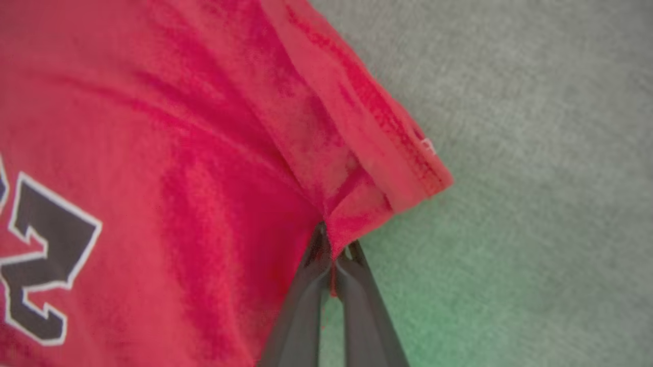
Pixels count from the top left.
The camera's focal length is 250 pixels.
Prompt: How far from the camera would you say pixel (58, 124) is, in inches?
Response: 4.0

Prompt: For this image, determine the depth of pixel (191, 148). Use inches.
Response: 3.9

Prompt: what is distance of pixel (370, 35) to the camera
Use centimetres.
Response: 9.9

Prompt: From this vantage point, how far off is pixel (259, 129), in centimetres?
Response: 9.6

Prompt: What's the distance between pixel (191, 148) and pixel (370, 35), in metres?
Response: 0.083

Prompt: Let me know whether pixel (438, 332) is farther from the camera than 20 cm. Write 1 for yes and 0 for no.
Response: 0

